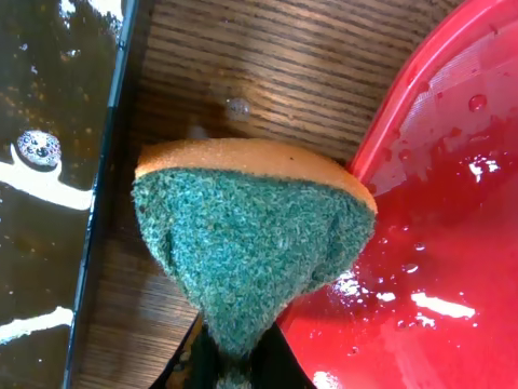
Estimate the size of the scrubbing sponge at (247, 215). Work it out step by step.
Real size ≈ 4.4 cm
Edge pixels: (185, 142), (310, 290)
Size in pixels = √((310 − 185)² + (290 − 142)²) = 194 px
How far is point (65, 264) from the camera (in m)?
0.126
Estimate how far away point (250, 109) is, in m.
0.100
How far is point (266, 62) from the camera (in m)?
0.094
